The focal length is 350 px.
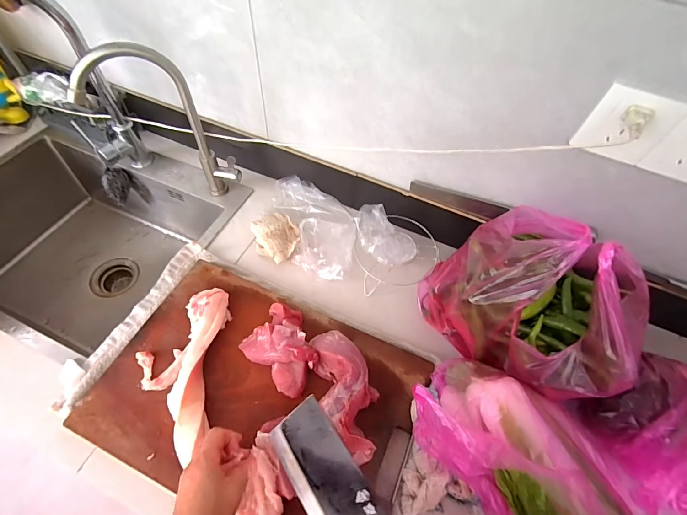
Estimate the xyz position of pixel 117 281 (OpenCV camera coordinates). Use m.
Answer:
(-0.571, 0.060, 0.877)

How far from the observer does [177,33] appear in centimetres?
61.3

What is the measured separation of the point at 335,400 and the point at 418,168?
1.327ft

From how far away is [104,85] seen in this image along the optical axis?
2.113 feet

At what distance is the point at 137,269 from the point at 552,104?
90.4 centimetres

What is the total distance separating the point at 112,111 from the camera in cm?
67.7

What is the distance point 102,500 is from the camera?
100.6cm

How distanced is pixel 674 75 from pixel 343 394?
0.540 meters

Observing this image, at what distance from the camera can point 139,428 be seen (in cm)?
47.4

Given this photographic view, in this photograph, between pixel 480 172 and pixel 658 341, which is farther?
pixel 658 341

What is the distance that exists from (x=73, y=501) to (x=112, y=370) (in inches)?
33.16

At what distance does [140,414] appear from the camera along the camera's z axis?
485mm

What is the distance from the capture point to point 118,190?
0.770 m

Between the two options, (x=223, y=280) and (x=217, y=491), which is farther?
(x=223, y=280)

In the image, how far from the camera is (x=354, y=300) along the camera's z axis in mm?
635

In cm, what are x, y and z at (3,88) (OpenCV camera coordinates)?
(-74.9, -37.4, 76.5)

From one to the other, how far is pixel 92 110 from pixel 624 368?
1.017m

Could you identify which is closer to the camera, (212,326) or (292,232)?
(212,326)

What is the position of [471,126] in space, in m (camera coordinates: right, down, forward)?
(0.189, -0.194, 0.514)

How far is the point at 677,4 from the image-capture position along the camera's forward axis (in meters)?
0.343

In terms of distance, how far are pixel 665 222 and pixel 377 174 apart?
1.473 feet

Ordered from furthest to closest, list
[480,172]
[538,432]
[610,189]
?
[480,172]
[610,189]
[538,432]

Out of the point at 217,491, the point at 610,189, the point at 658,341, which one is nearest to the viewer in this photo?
the point at 217,491
